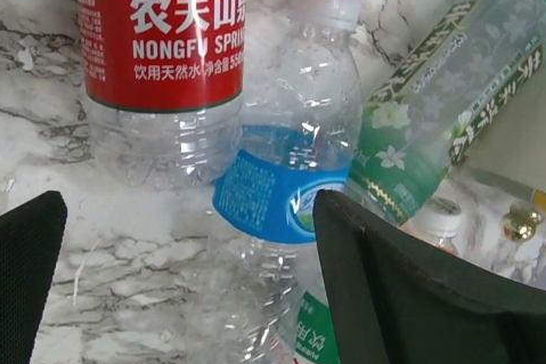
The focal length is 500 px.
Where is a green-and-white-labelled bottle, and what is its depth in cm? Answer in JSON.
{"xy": [506, 24], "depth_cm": 27.4}
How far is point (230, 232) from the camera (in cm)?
30.0
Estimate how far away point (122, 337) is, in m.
0.29
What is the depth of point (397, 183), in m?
0.26
